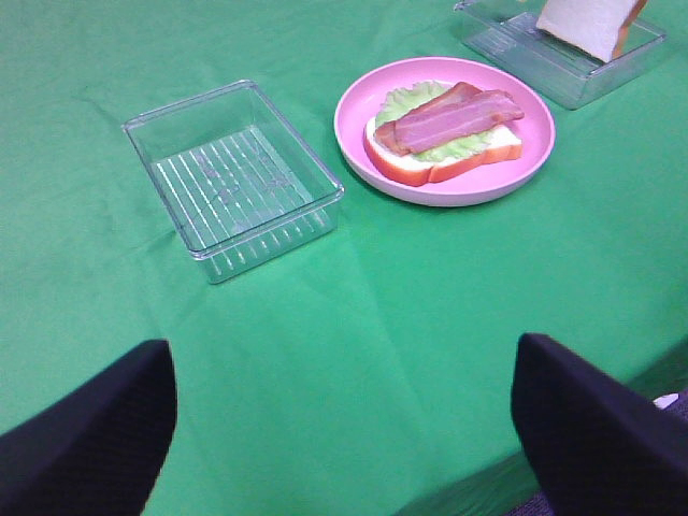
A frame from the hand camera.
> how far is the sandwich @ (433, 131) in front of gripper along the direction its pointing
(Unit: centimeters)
40
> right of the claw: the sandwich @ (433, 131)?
yes
